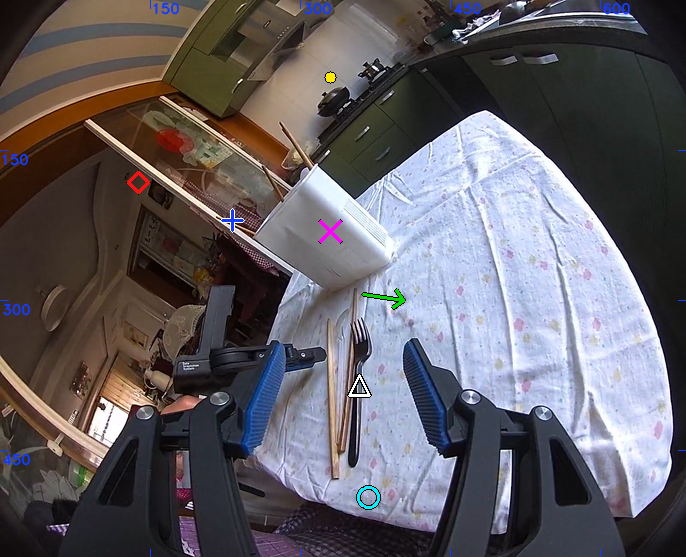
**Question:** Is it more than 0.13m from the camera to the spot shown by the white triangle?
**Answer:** Yes.

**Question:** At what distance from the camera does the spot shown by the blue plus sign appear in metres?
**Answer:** 1.31m.

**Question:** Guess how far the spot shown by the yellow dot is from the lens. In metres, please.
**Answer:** Depth: 1.79m.

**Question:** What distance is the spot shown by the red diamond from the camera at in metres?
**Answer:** About 2.41m.

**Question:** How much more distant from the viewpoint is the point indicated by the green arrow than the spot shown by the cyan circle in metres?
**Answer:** That's about 0.12m.

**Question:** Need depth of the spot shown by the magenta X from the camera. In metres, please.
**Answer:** I'd estimate 0.33m.

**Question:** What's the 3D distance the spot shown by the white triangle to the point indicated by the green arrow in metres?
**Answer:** Best guess: 0.11m.

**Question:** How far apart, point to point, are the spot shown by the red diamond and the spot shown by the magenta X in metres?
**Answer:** Close to 3.48m.

